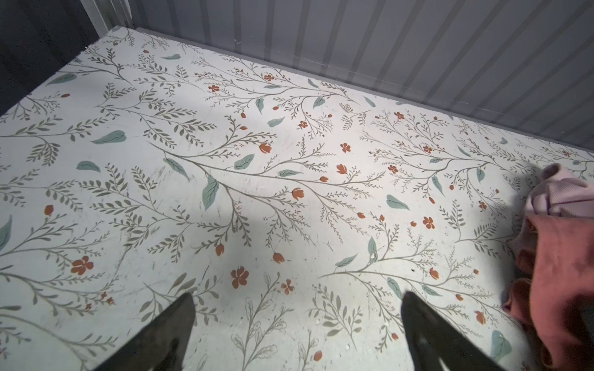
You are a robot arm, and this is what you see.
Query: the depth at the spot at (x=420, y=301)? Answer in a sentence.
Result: It's 3.2 inches away.
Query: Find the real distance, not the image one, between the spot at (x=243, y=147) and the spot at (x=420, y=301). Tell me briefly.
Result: Roughly 9.4 inches in a straight line.
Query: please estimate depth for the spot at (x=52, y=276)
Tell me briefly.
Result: Estimated at 6.5 inches.
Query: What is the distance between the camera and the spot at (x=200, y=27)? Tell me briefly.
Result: Around 14.9 inches.
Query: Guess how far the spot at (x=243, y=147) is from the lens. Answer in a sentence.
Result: The depth is 10.6 inches.
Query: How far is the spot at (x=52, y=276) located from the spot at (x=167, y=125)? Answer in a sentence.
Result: The distance is about 6.7 inches.
